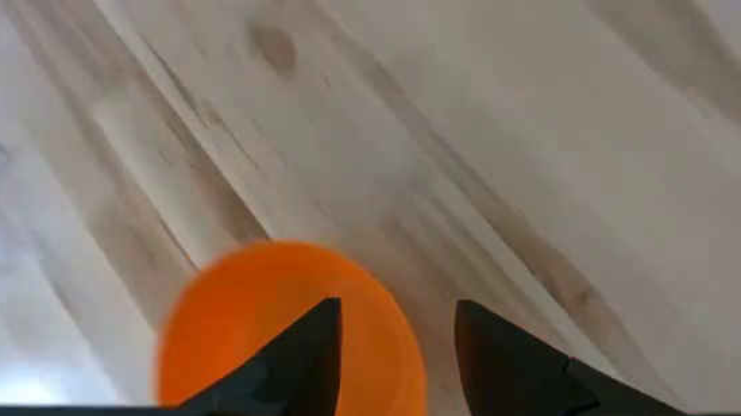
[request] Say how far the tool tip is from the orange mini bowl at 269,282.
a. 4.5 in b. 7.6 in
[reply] a.
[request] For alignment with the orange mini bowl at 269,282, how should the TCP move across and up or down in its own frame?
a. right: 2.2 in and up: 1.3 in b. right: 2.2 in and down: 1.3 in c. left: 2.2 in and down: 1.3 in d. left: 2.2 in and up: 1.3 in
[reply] c.
